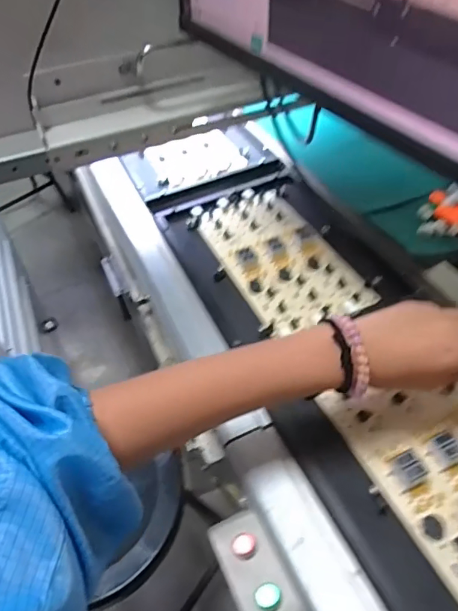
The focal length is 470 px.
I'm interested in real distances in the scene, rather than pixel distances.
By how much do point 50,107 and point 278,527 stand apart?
0.527 metres

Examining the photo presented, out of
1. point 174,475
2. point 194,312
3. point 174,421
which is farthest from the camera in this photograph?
point 174,475

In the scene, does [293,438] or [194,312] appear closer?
[293,438]

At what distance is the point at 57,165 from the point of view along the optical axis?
1.906 feet

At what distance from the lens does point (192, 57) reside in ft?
2.050

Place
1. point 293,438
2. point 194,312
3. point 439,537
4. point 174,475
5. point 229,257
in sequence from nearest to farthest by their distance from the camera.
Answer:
point 439,537
point 293,438
point 194,312
point 229,257
point 174,475

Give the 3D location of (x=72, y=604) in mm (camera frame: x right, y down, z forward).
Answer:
(-86, 164, 258)

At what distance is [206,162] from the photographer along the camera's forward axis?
0.775m

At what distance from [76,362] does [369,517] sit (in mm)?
1230

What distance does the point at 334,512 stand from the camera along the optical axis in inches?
15.18

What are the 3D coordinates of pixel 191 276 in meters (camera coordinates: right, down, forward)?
(-0.046, -0.035, 0.584)

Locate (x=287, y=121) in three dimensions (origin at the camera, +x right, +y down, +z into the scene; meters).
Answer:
(0.074, -0.235, 0.604)

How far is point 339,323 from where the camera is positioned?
370 mm

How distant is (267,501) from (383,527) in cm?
9.4

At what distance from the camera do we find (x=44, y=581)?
24.1 centimetres

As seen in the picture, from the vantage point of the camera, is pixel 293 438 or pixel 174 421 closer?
pixel 174 421

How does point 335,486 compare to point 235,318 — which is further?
point 235,318

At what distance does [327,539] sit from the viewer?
369 mm

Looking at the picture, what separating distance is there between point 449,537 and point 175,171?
620 mm

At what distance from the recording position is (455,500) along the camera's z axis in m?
0.385

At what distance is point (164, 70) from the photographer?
2.027ft

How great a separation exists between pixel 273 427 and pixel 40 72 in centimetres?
47.7

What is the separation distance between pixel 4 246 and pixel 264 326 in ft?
3.090
